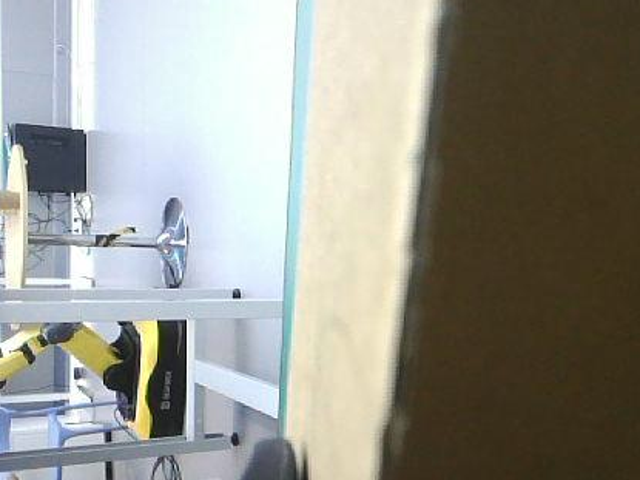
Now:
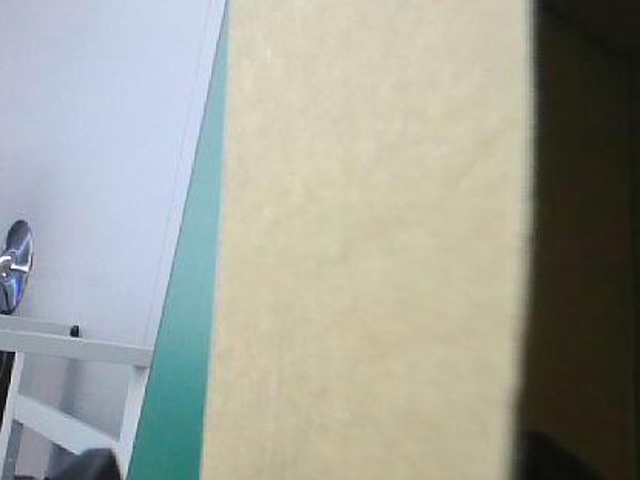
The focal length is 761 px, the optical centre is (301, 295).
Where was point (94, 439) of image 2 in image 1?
[266, 390]
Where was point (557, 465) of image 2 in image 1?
on the gripper
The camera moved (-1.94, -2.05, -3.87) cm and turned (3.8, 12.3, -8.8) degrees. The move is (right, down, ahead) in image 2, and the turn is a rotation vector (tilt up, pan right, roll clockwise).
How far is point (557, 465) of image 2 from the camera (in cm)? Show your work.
Same point in image 1: it moves with the camera, so can't triangulate
Depth by eye ~ 10.3 cm
